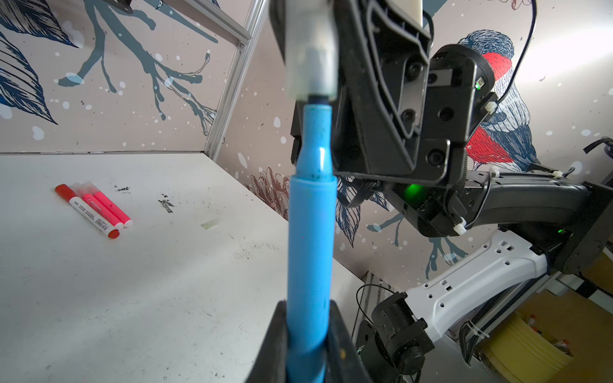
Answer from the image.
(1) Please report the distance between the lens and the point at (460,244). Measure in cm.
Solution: It's about 58.1 cm away.
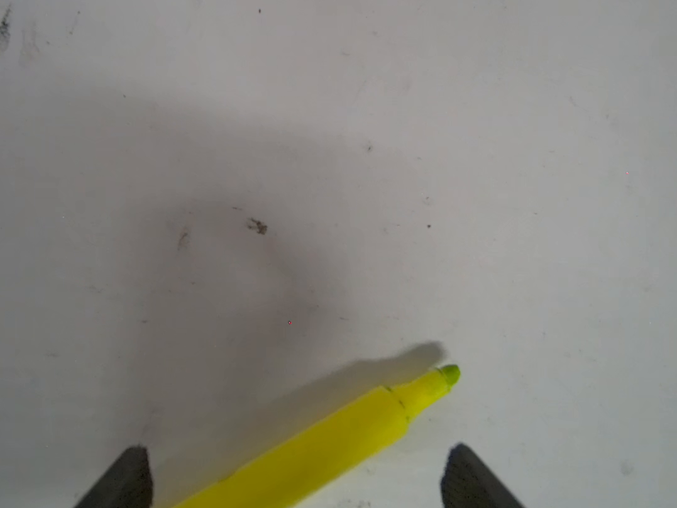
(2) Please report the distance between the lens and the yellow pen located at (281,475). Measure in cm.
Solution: It's about 12.0 cm away.
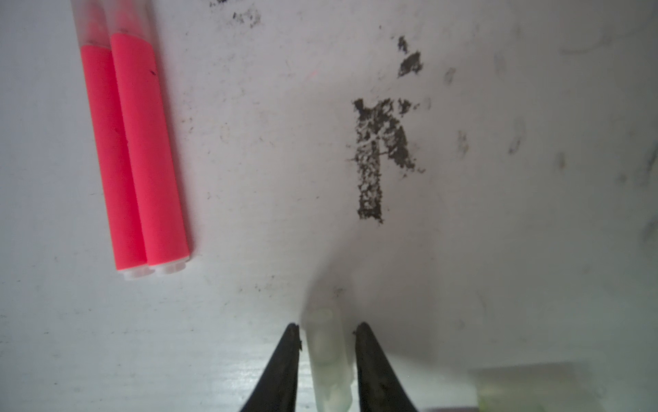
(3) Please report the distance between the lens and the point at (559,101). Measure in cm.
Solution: It's about 8.3 cm away.
